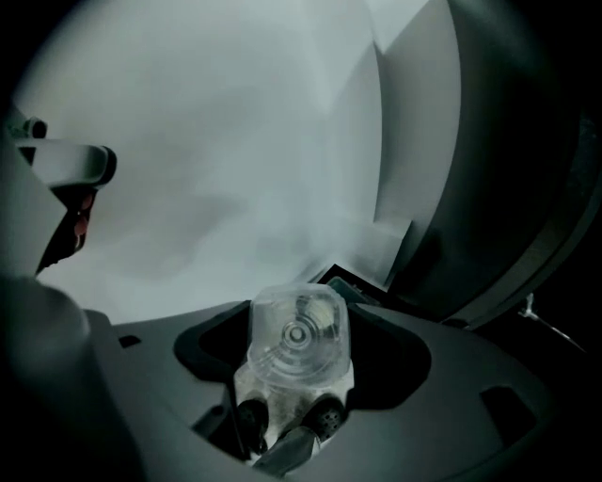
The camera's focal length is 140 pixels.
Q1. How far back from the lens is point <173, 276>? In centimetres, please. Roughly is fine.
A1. around 21 cm

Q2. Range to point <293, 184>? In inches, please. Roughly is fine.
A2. around 13 in

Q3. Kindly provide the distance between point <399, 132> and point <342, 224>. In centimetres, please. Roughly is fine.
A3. around 34 cm

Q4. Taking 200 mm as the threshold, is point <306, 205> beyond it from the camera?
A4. yes

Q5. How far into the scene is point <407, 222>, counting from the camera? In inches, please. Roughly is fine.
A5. around 15 in

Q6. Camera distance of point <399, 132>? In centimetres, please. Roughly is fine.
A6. around 27 cm

